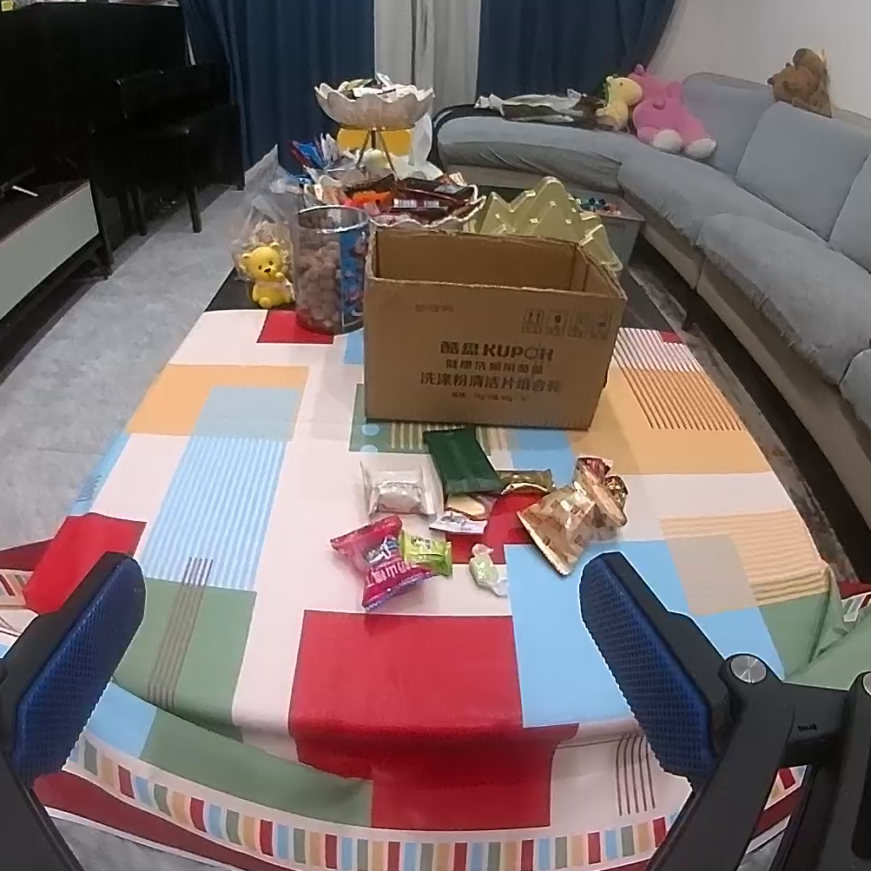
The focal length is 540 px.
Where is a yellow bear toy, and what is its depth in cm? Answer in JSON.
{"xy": [264, 262], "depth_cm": 69.8}
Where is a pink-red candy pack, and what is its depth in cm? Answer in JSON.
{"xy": [370, 549], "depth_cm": 38.3}
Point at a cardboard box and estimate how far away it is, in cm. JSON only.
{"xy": [481, 329], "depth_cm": 45.7}
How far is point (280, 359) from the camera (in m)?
0.629
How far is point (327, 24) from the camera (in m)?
2.235
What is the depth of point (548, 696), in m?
0.307
